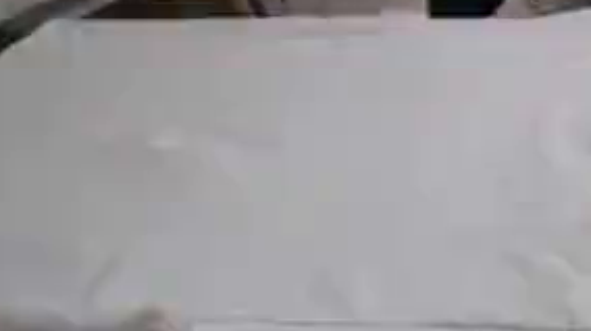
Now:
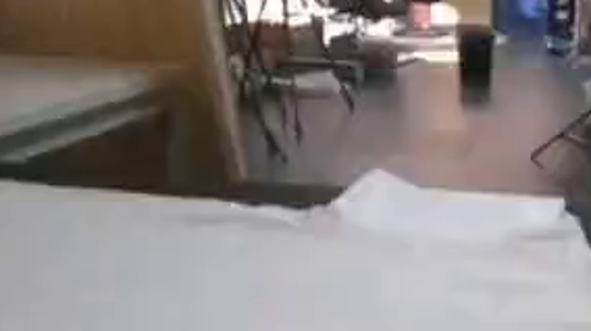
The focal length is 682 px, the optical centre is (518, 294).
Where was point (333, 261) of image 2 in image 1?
[394, 85]
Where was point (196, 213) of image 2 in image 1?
[255, 57]
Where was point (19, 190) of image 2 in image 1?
[83, 52]
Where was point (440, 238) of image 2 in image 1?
[482, 59]
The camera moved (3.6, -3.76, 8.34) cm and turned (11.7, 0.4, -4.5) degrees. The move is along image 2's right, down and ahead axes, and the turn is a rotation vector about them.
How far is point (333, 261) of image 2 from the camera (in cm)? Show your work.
In image 1: (394, 85)
Lens distortion: small
Without the rotation = (394, 85) rotated by (-11.7, -0.4, 4.5) degrees = (405, 221)
Disparity in x = 405 - 333 = 72 px
Pixels from centre = 405 - 518 = -113 px
Depth = (focal length * move right - pixels from centre * move ahead) / disparity = (682 * 3.6 - (-113) * 8.34) / 72 = (2455.2 - (-942.42)) / 72 = 3397.62 / 72 = 47.2 cm
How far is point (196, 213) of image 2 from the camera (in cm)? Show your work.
In image 1: (255, 57)
Lens distortion: small
Without the rotation = (255, 57) rotated by (-11.7, -0.4, 4.5) degrees = (276, 185)
Disparity in x = 276 - 196 = 80 px
Pixels from centre = 276 - 518 = -242 px
Depth = (focal length * move right - pixels from centre * move ahead) / disparity = (682 * 3.6 - (-242) * 8.34) / 80 = (2455.2 - (-2018.28)) / 80 = 4473.48 / 80 = 55.9 cm
